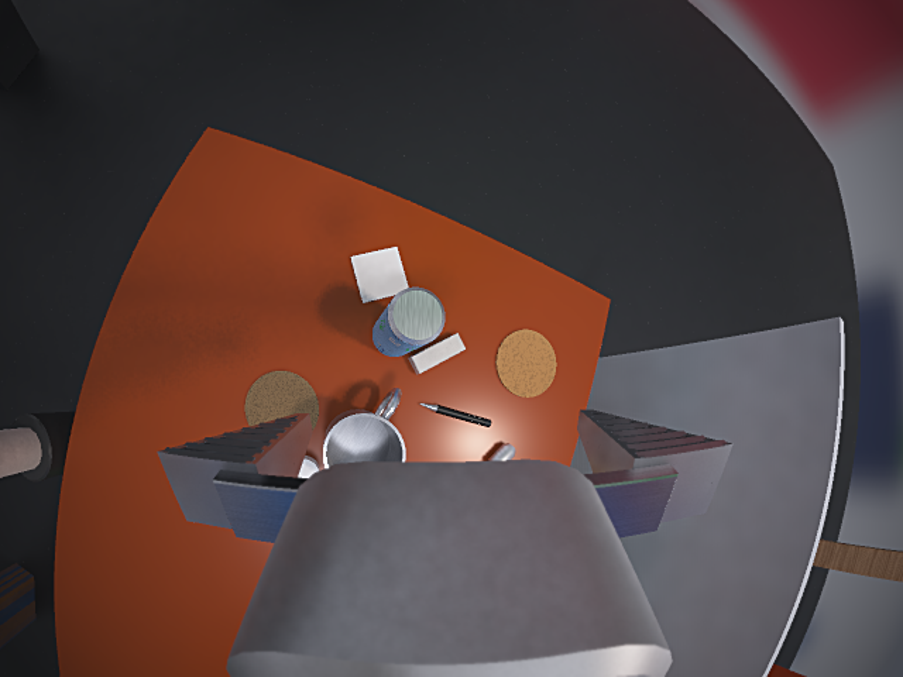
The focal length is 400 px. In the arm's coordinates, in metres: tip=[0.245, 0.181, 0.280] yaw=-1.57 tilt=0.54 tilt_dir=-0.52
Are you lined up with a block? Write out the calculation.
Block: at (436, 353)
Going straight down, the gripper lands at: (364, 401)
Offset right in the picture ≈ 0.083 m
Offset up in the picture ≈ 0.058 m
Picture right, in the arm's axes = (cos(yaw), sin(yaw)) = (cos(-1.57), sin(-1.57)) = (0.001, -1.000)
Picture up, in the arm's axes = (-sin(yaw), cos(yaw)) = (1.000, 0.001)
Move = offset right × picture right + offset up × picture up = 0.083 × (0.001, -1.000) + 0.058 × (1.000, 0.001) = (0.058, -0.083) m
Target = tip + move = (0.245, 0.181) + (0.058, -0.083) = (0.303, 0.098) m
Distance to move = √(0.058² + (-0.083)²) = 0.101 m
Lined up (within 0.02 m)? 0.101 ≥ 0.02, so no
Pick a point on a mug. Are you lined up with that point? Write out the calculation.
Mug: at (364, 435)
Going straight down, the gripper lands at: (364, 401)
Offset right in the picture ≈ -0.001 m
Offset up in the picture ≈ -0.039 m
Picture right, in the arm's axes = (cos(yaw), sin(yaw)) = (cos(-1.57), sin(-1.57)) = (0.001, -1.000)
Picture up, in the arm's axes = (-sin(yaw), cos(yaw)) = (1.000, 0.001)
Move = offset right × picture right + offset up × picture up = -0.001 × (0.001, -1.000) + (-0.039) × (1.000, 0.001) = (-0.039, 0.001) m
Target = tip + move = (0.245, 0.181) + (-0.039, 0.001) = (0.206, 0.182) m
Distance to move = √((-0.039)² + 0.001²) = 0.039 m
Lined up (within 0.02 m)? 0.039 ≥ 0.02, so no
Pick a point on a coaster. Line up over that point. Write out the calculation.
Coaster: at (280, 398)
Going straight down, the gripper lands at: (364, 401)
Offset right in the picture ≈ -0.100 m
Offset up in the picture ≈ 0.003 m
Picture right, in the arm's axes = (cos(yaw), sin(yaw)) = (cos(-1.57), sin(-1.57)) = (0.001, -1.000)
Picture up, in the arm's axes = (-sin(yaw), cos(yaw)) = (1.000, 0.001)
Move = offset right × picture right + offset up × picture up = -0.100 × (0.001, -1.000) + 0.003 × (1.000, 0.001) = (0.003, 0.100) m
Target = tip + move = (0.245, 0.181) + (0.003, 0.100) = (0.248, 0.281) m
Distance to move = √(0.003² + 0.100²) = 0.100 m
Lined up before moving (within 0.02 m)? 0.100 ≥ 0.02, so no
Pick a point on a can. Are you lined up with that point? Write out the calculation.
Can: at (408, 322)
Going straight down, the gripper lands at: (364, 401)
Offset right in the picture ≈ 0.026 m
Offset up in the picture ≈ 0.073 m
Picture right, in the arm's axes = (cos(yaw), sin(yaw)) = (cos(-1.57), sin(-1.57)) = (0.001, -1.000)
Picture up, in the arm's axes = (-sin(yaw), cos(yaw)) = (1.000, 0.001)
Move = offset right × picture right + offset up × picture up = 0.026 × (0.001, -1.000) + 0.073 × (1.000, 0.001) = (0.073, -0.026) m
Target = tip + move = (0.245, 0.181) + (0.073, -0.026) = (0.318, 0.155) m
Distance to move = √(0.073² + (-0.026)²) = 0.077 m
Lined up (within 0.02 m)? 0.077 ≥ 0.02, so no
